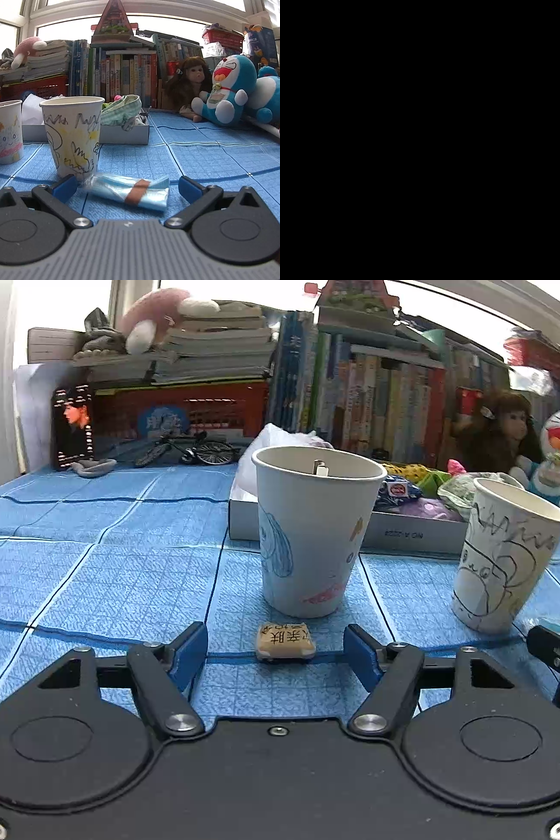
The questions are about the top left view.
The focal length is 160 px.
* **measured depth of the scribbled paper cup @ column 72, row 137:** 152 millimetres
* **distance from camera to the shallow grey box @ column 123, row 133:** 273 millimetres
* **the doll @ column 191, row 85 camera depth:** 530 millimetres
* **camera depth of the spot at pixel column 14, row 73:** 511 millimetres
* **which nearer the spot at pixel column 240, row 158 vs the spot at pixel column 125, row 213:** The spot at pixel column 125, row 213
